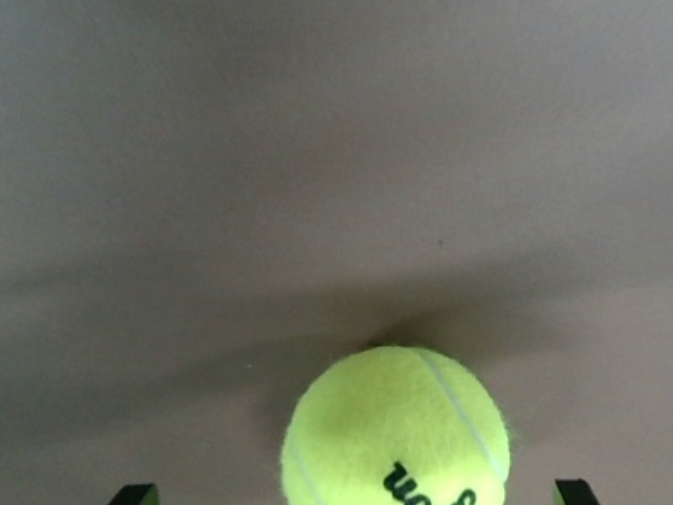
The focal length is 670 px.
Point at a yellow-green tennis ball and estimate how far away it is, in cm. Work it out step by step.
Position in the image: (395, 447)
Edges: (283, 465), (508, 465)
Size in pixels = 508 - 283 = 225 px
Actual size ~ 6.5 cm
Distance from the camera = focal length * actual size / size in pixels = 670 * 6.5 / 225 = 19.4 cm
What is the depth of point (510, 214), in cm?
20.5
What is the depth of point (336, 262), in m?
0.209
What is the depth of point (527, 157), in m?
0.196
